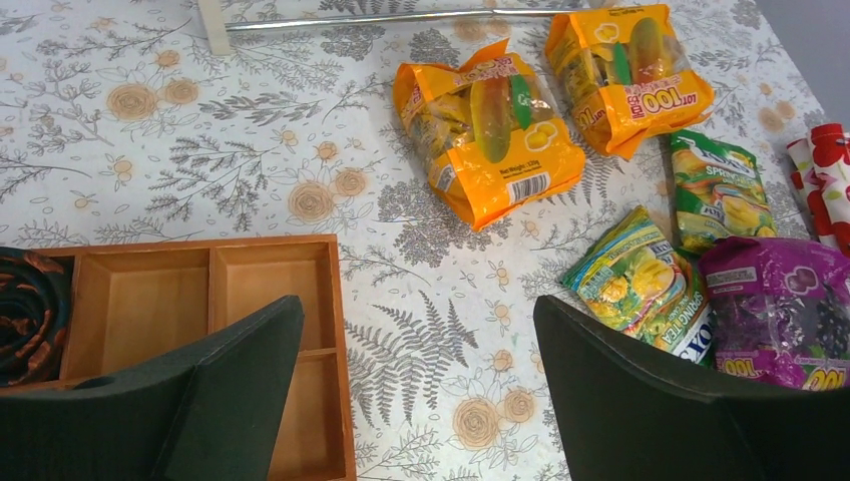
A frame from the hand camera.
To centre the purple candy bag at (777, 281) by trimming the frame, which side should I trim, left or right?
A: right
B: left
B: left
Which vertical line of a 3x3 composition grid lies closer to the green-yellow candy bag at (721, 199): left or right?
A: left
B: right
B: right
If this photo were printed on thin paper and viewed from the front, which side would the purple candy bag at (777, 281) be on, right or left?
A: right
B: left
A: right
